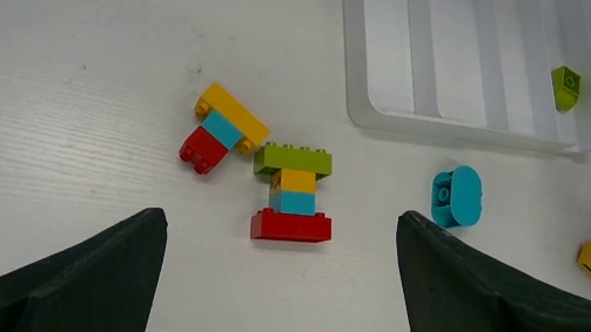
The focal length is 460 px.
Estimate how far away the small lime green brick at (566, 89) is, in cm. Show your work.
Physical size ~ 5.7 cm
Edge pixels: (566, 67), (566, 110)
Apparent size = 110 - 67 = 43 px
Distance from the camera = focal length * physical size / apparent size = 460 * 5.7 / 43 = 61.0 cm
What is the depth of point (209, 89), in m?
0.38
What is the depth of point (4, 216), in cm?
32.8
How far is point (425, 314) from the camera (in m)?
0.11
